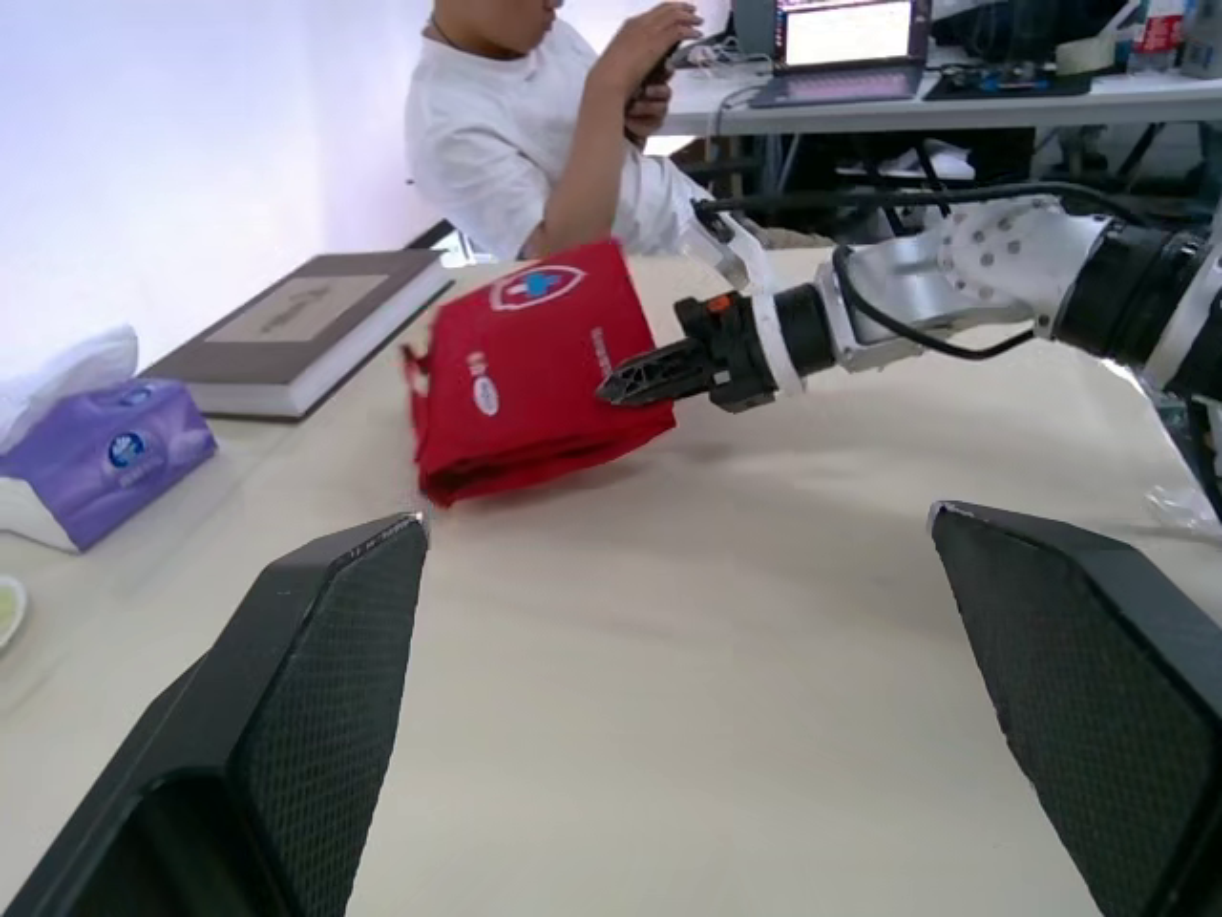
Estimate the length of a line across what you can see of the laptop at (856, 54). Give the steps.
Actual size ~ 27.0 cm
Endpoints: (776, 54), (927, 54)
Apparent size = 927 - 776 = 151 px
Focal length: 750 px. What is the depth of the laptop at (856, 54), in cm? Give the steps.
Distance = focal length * actual size / apparent size = 750 * 27.0 / 151 = 134.1 cm
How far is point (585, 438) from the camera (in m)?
0.414
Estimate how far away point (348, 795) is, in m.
0.074
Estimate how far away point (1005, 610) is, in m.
0.086
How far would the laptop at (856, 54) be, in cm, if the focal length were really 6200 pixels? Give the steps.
Distance = focal length * actual size / apparent size = 6200 * 27.0 / 151 = 1108.6 cm
